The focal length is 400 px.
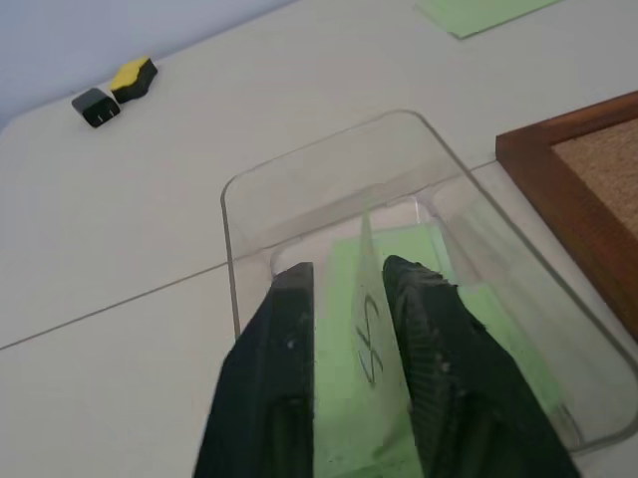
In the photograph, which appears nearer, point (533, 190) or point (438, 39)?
point (533, 190)

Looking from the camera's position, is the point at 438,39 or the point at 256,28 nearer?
the point at 438,39

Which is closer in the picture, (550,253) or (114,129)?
(550,253)

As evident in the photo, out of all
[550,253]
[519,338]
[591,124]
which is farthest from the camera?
[591,124]

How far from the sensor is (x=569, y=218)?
0.560 feet

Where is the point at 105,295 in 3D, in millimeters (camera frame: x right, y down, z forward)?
(-142, 36, 260)

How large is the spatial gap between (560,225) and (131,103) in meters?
0.464

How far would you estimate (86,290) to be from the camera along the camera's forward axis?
26.8 cm

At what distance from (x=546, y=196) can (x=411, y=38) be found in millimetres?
238

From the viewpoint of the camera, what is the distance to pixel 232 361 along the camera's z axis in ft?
0.218

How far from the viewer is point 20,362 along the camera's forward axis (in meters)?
0.245

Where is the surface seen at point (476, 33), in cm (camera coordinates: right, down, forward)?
(13.1, -17.5, 32.5)

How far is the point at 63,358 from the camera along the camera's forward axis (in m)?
0.238

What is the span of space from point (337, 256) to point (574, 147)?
0.134 meters

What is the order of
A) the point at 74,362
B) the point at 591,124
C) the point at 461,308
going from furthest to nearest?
the point at 74,362 > the point at 591,124 > the point at 461,308

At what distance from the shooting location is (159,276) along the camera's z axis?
0.840ft

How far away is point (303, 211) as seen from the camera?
0.250 meters

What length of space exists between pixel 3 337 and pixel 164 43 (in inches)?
16.26

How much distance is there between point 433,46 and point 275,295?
0.329 m

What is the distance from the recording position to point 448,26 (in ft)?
1.136

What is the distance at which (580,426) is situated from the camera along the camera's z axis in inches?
5.07

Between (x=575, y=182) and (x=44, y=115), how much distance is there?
62.6cm

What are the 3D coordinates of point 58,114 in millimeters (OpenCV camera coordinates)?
(-345, -170, 513)
